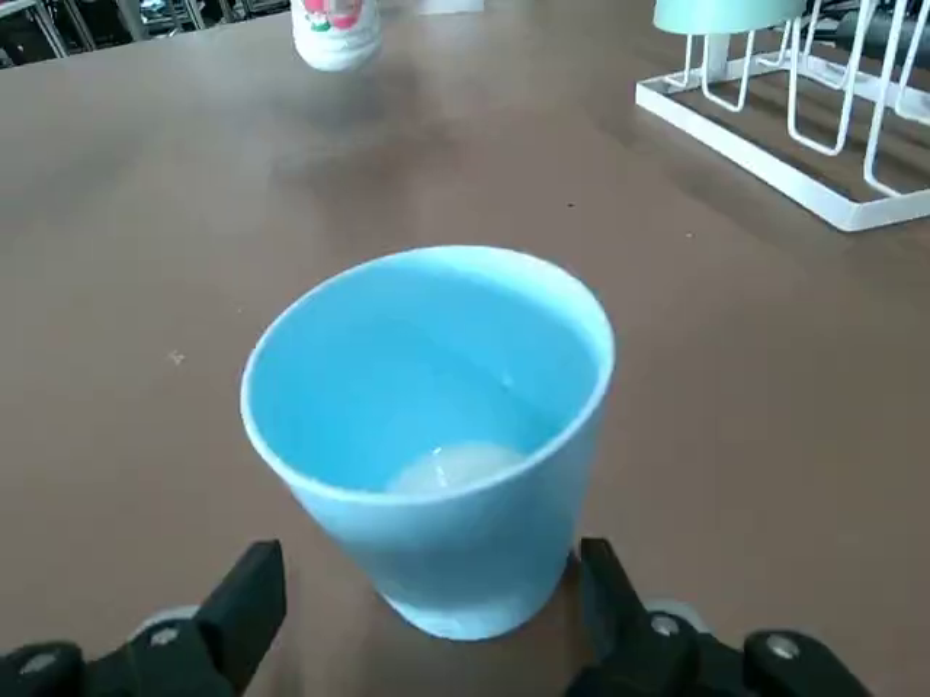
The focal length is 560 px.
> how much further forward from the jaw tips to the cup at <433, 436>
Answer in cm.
Around 2.4 centimeters.
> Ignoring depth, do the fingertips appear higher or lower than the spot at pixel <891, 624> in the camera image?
Higher.
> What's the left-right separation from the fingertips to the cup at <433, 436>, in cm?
Left by 0.2 centimeters.
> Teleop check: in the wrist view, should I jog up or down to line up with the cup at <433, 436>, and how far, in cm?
Up by 2.5 centimeters.
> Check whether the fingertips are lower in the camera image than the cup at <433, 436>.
Yes.
